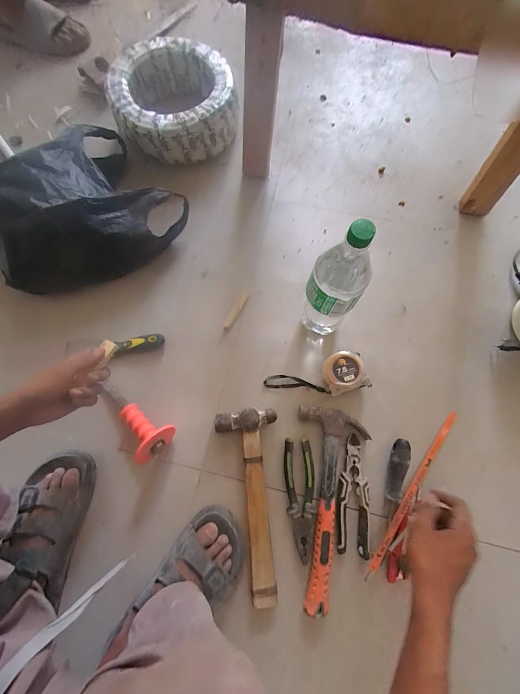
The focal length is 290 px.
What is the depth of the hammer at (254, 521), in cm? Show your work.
Edge pixels: (252, 407), (254, 608)
True span parallel to the image plane ~ 34.0 cm
Span in pixels = sqrt((254 - 252)**2 + (608 - 407)**2) = 201 px
Depth = focal length * true span / span in pixels = 290 * 34.0 / 201 = 49.1 cm
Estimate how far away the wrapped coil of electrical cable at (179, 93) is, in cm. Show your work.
Edge pixels: (106, 98), (238, 98)
True span parallel to the image plane ~ 31.5 cm
Span in pixels = 238 - 106 = 132 px
Depth = focal length * true span / span in pixels = 290 * 31.5 / 132 = 69.2 cm
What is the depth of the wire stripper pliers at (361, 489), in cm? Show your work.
Edge pixels: (358, 436), (358, 555)
True span parallel to the image plane ~ 20.4 cm
Span in pixels = 555 - 436 = 119 px
Depth = focal length * true span / span in pixels = 290 * 20.4 / 119 = 49.7 cm
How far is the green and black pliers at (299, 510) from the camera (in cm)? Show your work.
Edge pixels: (300, 440), (303, 565)
True span parallel to the image plane ~ 21.4 cm
Span in pixels = sqrt((303 - 300)**2 + (565 - 440)**2) = 125 px
Depth = focal length * true span / span in pixels = 290 * 21.4 / 125 = 49.6 cm
